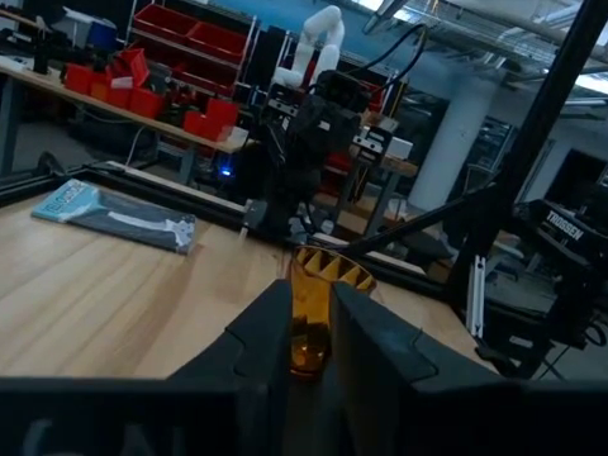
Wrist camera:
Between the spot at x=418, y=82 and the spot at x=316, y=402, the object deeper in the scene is the spot at x=418, y=82.
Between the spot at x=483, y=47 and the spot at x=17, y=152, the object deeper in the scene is the spot at x=483, y=47.
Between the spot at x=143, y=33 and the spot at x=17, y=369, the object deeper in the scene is the spot at x=143, y=33.
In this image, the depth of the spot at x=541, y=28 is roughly 13.5 ft.
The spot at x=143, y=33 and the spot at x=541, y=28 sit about 12.2 ft from each other.
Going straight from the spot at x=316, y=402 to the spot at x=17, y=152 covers 10.5 ft.
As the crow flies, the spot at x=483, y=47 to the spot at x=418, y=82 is 2.5 ft.
